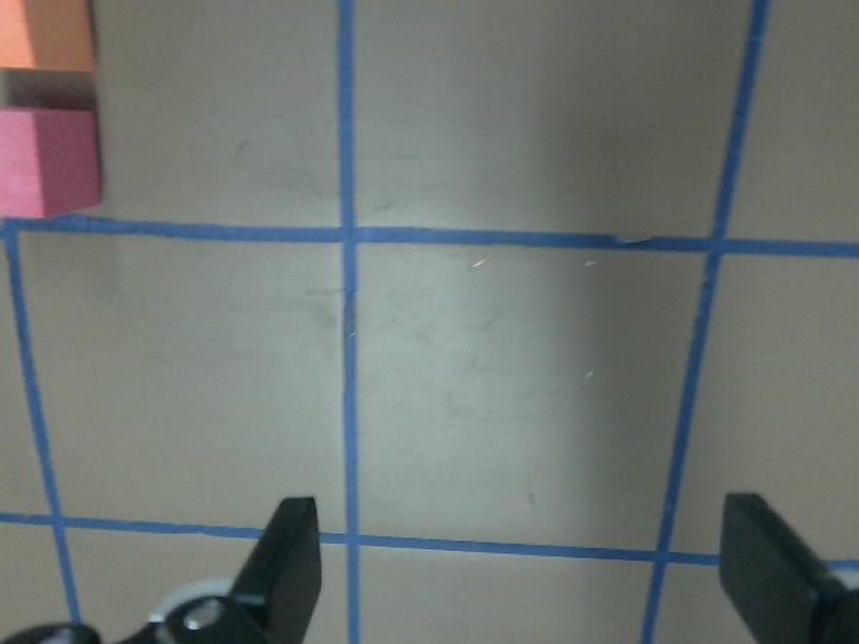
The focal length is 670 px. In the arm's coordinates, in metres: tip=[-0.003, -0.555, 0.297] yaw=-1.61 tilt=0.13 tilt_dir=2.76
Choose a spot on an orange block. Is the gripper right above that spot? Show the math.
Orange block: at (46, 35)
Going straight down, the gripper lands at: (516, 255)
Error right in the image ≈ -0.265 m
Error up in the image ≈ 0.137 m
Image right, in the arm's axes = (cos(yaw), sin(yaw)) = (cos(-1.61), sin(-1.61)) = (-0.039, -0.999)
Image up, in the arm's axes = (-sin(yaw), cos(yaw)) = (0.999, -0.039)
Move = error right × image right + error up × image up = -0.265 × (-0.039, -0.999) + 0.137 × (0.999, -0.039) = (0.147, 0.259) m
Target = tip + move = (-0.003, -0.555) + (0.147, 0.259) = (0.144, -0.296) m
Length of the move = √(0.147² + 0.259²) = 0.298 m
Lined up (within 0.02 m)? 0.298 ≥ 0.02, so no
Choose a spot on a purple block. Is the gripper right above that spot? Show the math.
Purple block: at (49, 149)
Going straight down, the gripper lands at: (516, 255)
Error right in the image ≈ -0.273 m
Error up in the image ≈ 0.075 m
Image right, in the arm's axes = (cos(yaw), sin(yaw)) = (cos(-1.61), sin(-1.61)) = (-0.039, -0.999)
Image up, in the arm's axes = (-sin(yaw), cos(yaw)) = (0.999, -0.039)
Move = error right × image right + error up × image up = -0.273 × (-0.039, -0.999) + 0.075 × (0.999, -0.039) = (0.086, 0.270) m
Target = tip + move = (-0.003, -0.555) + (0.086, 0.270) = (0.083, -0.285) m
Length of the move = √(0.086² + 0.270²) = 0.283 m
Lined up (within 0.02 m)? 0.283 ≥ 0.02, so no
